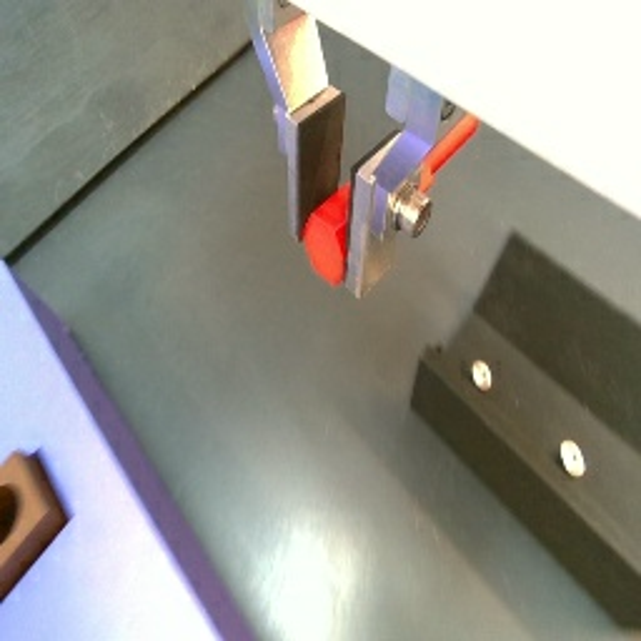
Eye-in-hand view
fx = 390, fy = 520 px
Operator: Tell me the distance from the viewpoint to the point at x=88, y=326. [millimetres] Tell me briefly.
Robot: About 265 millimetres.
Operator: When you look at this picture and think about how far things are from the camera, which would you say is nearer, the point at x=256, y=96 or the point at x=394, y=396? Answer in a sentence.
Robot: The point at x=394, y=396 is closer to the camera.
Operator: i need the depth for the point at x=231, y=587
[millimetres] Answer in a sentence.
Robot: I'd estimate 195 millimetres.
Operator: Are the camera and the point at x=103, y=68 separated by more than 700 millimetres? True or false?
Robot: False.
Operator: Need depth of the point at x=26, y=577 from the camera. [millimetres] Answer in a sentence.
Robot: It's roughly 156 millimetres from the lens.
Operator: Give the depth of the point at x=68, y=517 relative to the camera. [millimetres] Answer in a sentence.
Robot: The depth is 163 millimetres.
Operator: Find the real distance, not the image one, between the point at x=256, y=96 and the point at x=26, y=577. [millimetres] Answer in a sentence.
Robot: My estimate is 295 millimetres.
